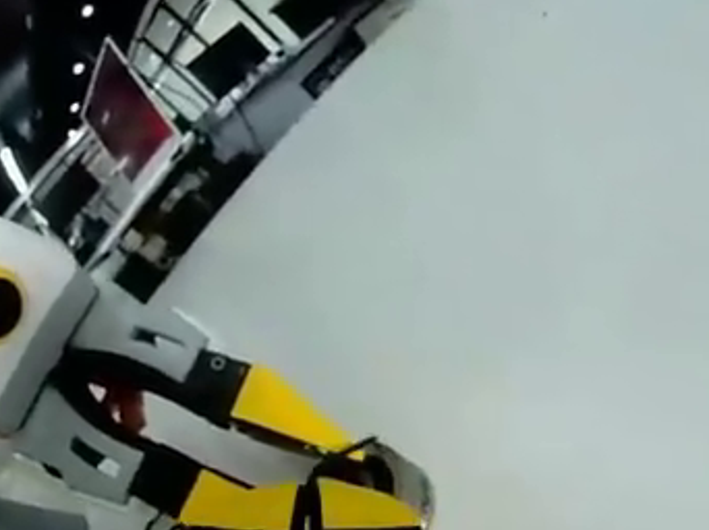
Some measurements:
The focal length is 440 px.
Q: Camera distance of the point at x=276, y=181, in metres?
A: 0.545 m.
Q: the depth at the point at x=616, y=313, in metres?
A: 0.132 m.
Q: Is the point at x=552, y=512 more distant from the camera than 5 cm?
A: Yes.
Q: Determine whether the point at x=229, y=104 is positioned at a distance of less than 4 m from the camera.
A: Yes.
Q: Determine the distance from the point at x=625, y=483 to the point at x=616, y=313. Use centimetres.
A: 6.0 cm.
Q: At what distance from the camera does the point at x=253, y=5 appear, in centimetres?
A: 359.1 cm.
